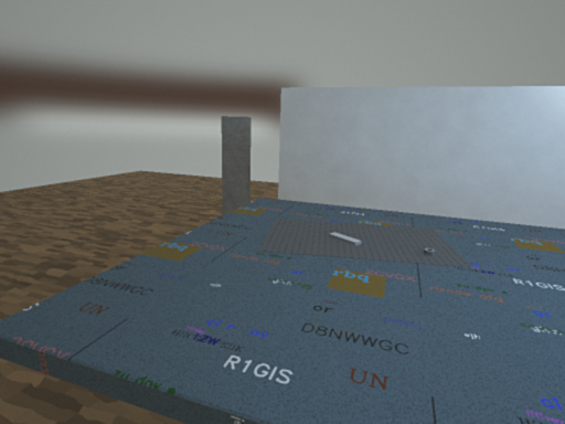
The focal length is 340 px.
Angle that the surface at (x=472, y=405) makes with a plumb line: 90 degrees
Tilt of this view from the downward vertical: 76 degrees
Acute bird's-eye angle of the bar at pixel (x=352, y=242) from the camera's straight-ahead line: 41 degrees
